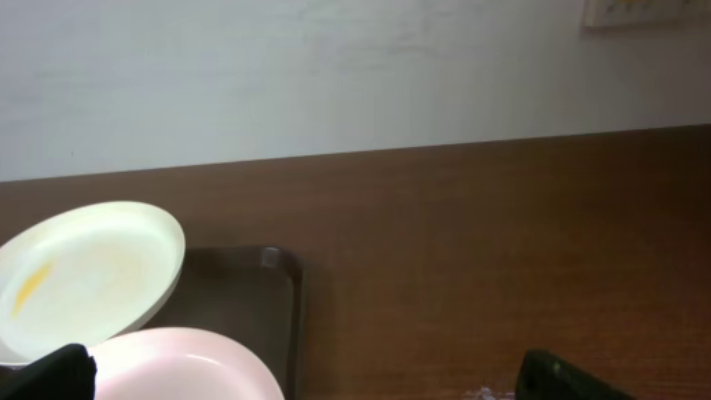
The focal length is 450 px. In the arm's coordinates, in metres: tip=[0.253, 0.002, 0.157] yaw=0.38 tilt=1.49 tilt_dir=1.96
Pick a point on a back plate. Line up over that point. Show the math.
Back plate: pixel (74, 279)
Where the gripper would land: below the picture
Offset right in the picture: about -0.226 m
Offset up in the picture: about 0.253 m
Picture right, in the arm's axes = (cos(yaw), sin(yaw)) = (cos(0.38), sin(0.38)) = (0.929, 0.371)
Picture up, in the arm's axes = (-sin(yaw), cos(yaw)) = (-0.371, 0.929)
Move = offset right * picture right + offset up * picture up = -0.226 * (0.929, 0.371) + 0.253 * (-0.371, 0.929) = (-0.304, 0.151) m
Goal = tip + move = (0.253, 0.002) + (-0.304, 0.151) = (-0.051, 0.153) m
Distance to move = sqrt((-0.304)^2 + 0.151^2) = 0.339 m
Lined up to begin with (within 0.02 m)? 0.339 >= 0.02, so no
